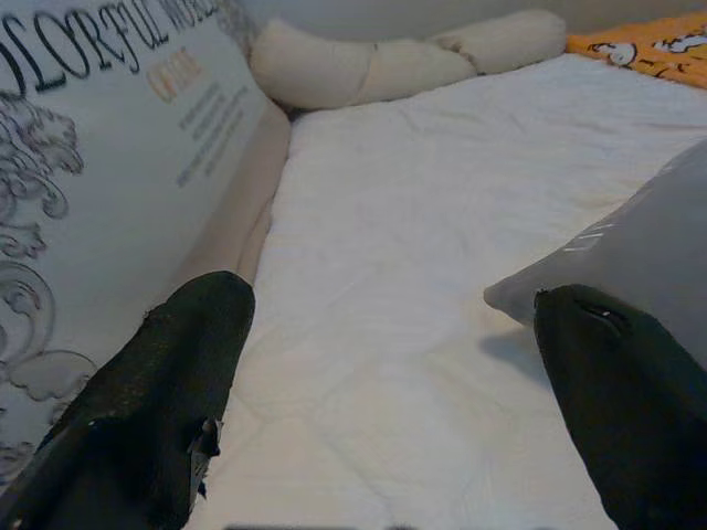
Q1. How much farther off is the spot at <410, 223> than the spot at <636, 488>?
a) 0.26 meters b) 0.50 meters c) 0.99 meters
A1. b

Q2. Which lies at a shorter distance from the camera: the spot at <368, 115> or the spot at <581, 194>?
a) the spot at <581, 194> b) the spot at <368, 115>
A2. a

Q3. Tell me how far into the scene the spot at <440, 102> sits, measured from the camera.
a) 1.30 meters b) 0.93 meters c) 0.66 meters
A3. b

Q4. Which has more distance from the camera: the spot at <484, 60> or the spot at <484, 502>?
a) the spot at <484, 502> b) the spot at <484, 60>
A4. b

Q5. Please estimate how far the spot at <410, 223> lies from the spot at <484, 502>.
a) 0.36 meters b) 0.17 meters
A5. a

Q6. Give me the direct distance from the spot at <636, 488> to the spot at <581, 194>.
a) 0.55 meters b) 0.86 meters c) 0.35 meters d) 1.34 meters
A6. a

